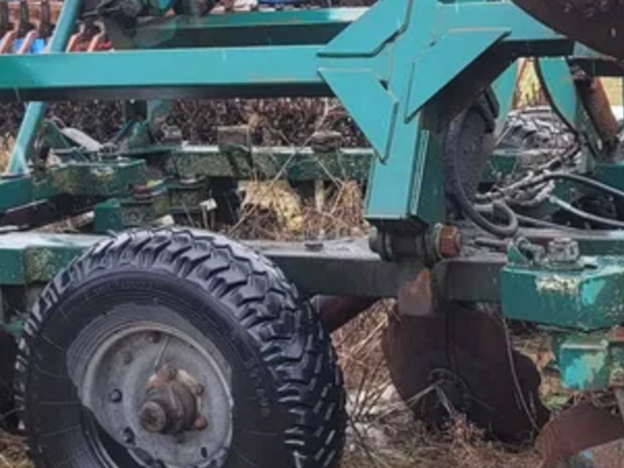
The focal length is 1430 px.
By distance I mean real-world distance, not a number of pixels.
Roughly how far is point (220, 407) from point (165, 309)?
245mm

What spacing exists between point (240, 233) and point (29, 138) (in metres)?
0.87

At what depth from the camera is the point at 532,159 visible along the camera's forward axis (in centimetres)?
485

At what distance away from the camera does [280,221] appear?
5301mm

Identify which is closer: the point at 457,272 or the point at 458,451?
the point at 457,272

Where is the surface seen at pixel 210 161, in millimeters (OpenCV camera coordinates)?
(-341, -243, 4795)

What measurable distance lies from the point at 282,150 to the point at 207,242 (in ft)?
5.68

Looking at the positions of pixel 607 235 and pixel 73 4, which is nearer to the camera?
pixel 607 235

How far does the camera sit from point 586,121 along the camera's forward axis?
458cm

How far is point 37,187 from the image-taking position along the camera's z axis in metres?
4.57

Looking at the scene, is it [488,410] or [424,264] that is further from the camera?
[488,410]

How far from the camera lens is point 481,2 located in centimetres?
317

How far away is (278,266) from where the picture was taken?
3.26m

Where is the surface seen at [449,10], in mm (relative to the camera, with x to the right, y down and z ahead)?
(299, -486, 3076)

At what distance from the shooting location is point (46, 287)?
3279 mm

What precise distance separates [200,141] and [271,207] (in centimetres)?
399

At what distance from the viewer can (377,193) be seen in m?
3.05

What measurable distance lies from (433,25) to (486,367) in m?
1.23

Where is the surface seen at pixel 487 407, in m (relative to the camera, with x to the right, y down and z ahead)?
(0.49, 0.48, 3.99)

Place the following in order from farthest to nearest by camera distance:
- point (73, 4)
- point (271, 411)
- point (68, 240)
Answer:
point (73, 4) > point (68, 240) > point (271, 411)

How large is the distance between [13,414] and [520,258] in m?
1.95

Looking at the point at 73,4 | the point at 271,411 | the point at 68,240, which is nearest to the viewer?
the point at 271,411

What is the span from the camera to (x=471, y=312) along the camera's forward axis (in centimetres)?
397
